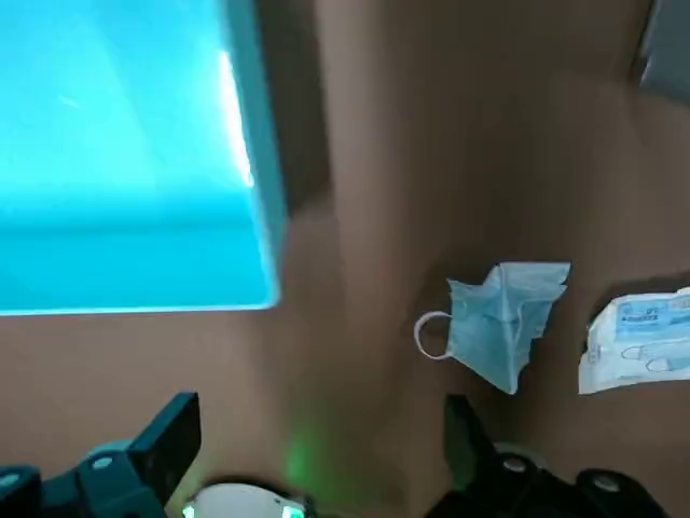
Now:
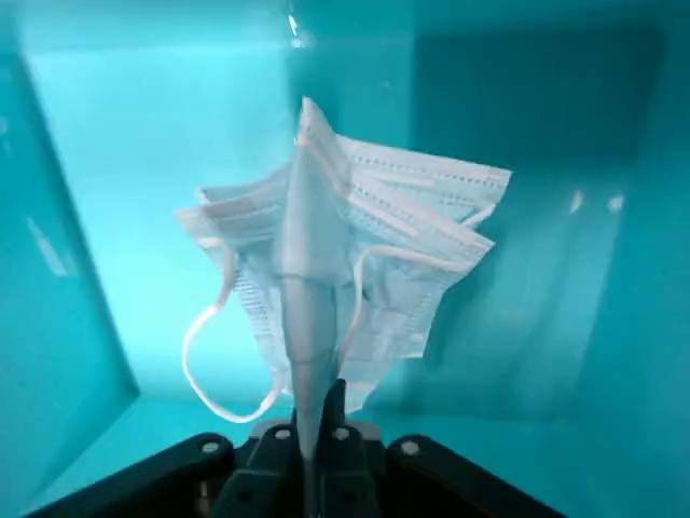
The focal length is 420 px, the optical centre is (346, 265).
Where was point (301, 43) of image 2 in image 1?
out of view
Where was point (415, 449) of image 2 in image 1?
on the gripper
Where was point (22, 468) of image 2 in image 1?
out of view
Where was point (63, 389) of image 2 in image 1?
out of view
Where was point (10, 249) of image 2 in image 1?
out of view
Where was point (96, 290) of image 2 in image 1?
out of view
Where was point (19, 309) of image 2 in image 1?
out of view
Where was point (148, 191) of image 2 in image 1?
out of view
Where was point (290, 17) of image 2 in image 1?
out of view
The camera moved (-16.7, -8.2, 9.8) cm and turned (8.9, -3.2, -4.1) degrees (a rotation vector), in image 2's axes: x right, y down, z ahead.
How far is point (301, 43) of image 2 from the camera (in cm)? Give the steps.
In image 1: out of view, so can't triangulate
Depth ≈ 18.3 cm
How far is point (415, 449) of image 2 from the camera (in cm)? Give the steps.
In image 1: it moves with the camera, so can't triangulate
Depth ≈ 10.2 cm
